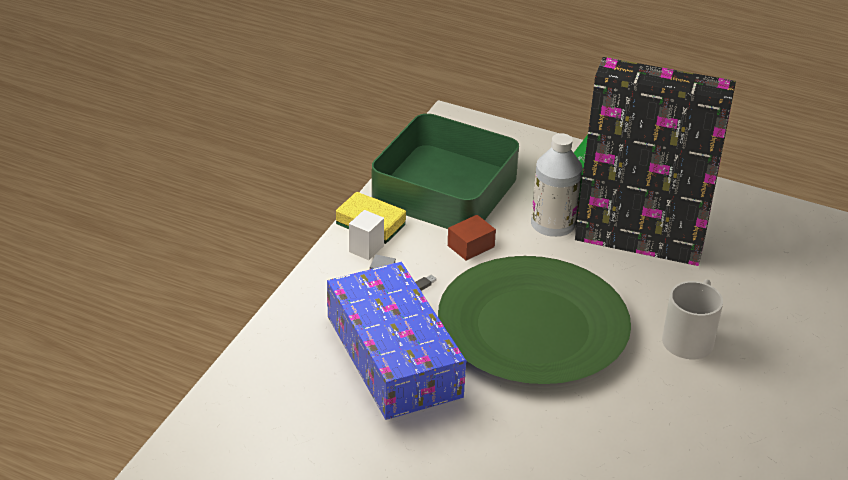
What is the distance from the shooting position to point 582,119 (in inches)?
146.27

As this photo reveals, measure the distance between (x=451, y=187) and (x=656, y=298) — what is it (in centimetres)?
38.6

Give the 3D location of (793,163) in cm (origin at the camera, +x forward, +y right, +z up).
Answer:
(358.3, 95.2, 19.7)

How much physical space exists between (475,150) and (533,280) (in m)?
0.32

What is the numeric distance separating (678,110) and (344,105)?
1.92 m

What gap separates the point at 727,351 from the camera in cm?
191.5

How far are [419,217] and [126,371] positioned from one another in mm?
1042

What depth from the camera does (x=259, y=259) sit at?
3.21 m

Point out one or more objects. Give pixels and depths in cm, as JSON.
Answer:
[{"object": "sponge", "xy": [375, 207], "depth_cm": 210.2}, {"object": "box", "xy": [395, 340], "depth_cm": 181.1}]

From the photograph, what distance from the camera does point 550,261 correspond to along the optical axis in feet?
6.65

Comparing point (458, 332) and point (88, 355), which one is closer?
point (458, 332)

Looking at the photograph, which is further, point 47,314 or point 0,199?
point 0,199

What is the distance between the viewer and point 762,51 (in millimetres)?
4027

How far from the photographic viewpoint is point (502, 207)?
7.082 ft

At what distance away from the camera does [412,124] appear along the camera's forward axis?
2.23 meters

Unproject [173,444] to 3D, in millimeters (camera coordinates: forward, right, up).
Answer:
(1747, -315, -257)

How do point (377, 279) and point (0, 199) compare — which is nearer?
point (377, 279)

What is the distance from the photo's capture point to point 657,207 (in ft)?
6.62
